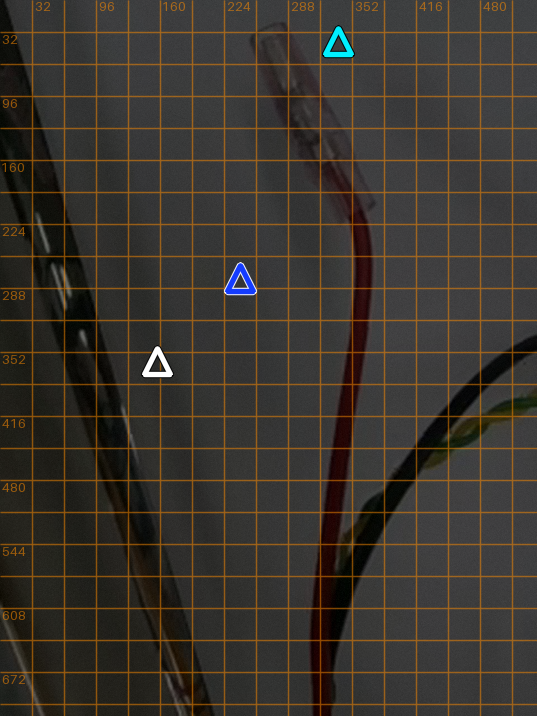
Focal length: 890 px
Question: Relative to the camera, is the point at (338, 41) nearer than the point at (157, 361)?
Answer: Yes.

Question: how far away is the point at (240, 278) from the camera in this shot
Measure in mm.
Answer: 127 millimetres.

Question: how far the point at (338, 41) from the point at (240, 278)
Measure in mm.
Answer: 35 millimetres.

